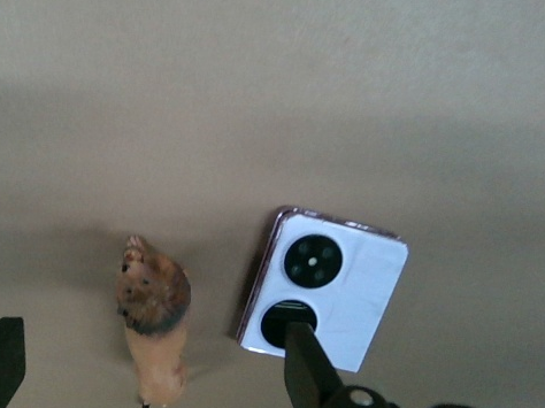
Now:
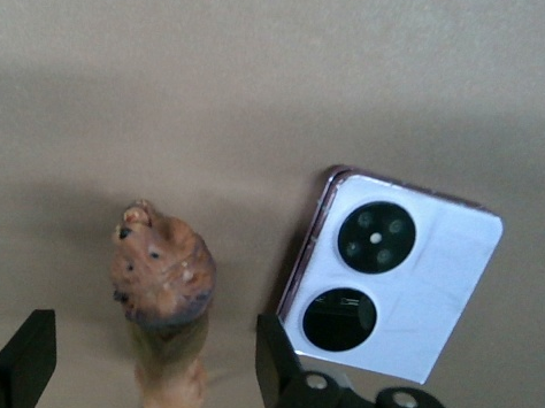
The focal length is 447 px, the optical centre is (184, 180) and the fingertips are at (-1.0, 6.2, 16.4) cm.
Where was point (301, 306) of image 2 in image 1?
[259, 314]
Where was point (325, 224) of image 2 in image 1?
[275, 252]
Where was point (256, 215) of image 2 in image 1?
[224, 244]
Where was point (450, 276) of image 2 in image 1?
[370, 289]
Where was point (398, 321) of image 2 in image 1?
[334, 324]
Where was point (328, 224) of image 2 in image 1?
[276, 252]
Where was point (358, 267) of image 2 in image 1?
[300, 283]
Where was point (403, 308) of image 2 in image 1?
[337, 314]
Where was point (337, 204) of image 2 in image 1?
[283, 236]
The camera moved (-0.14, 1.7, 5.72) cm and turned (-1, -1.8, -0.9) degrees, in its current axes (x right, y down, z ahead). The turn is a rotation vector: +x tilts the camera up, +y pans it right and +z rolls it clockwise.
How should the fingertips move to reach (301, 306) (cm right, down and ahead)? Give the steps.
Same point in image 1: (259, 314)
Lens distortion: small
Without the rotation = (259, 314) rotated by (1, 1.8, 0.9) degrees = (271, 308)
Parallax in x = 271 − 301 = -30 px
Pixels from centre = 271 − 184 = 87 px
Depth = (focal length × move right − pixels from centre × move ahead) ÷ parallax = (447 × (-0.14) − 87 × 5.72) ÷ (-30) = (-62.58 − 497.64) ÷ (-30) = -560.22 ÷ (-30) = 18.7 cm
Right of the camera = (x − centre x) × depth ÷ focal length = (301 − 184) × 18.7 ÷ 447 = 4.9 cm
Down from the camera = (y − centre y) × depth ÷ focal length = (306 − 180) × 18.7 ÷ 447 = 5.3 cm
Offset = (right, down, depth) − fingertips = (4.9, 5.3, 18.7) − (-1.0, 6.2, 16.4) = (5.9, -0.9, 2.3) cm
Between the fingers? no
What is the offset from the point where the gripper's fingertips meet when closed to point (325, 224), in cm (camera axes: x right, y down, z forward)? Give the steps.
Same point in image 1: (275, 252)
Lens distortion: small
Without the rotation = (275, 252) rotated by (1, 1.8, 0.9) degrees = (288, 246)
Parallax in x = 288 − 325 = -37 px
Pixels from centre = 288 − 184 = 104 px
Depth = (focal length × move right − pixels from centre × move ahead) ÷ parallax = (447 × (-0.14) − 104 × 5.72) ÷ (-37) = (-62.58 − 594.88) ÷ (-37) = -657.46 ÷ (-37) = 17.8 cm
Right of the camera = (x − centre x) × depth ÷ focal length = (325 − 184) × 17.8 ÷ 447 = 5.6 cm
Down from the camera = (y − centre y) × depth ÷ focal length = (224 − 180) × 17.8 ÷ 447 = 1.8 cm
Offset = (right, down, depth) − fingertips = (5.6, 1.8, 17.8) − (-1.0, 6.2, 16.4) = (6.6, -4.4, 1.4) cm
Between the fingers? no
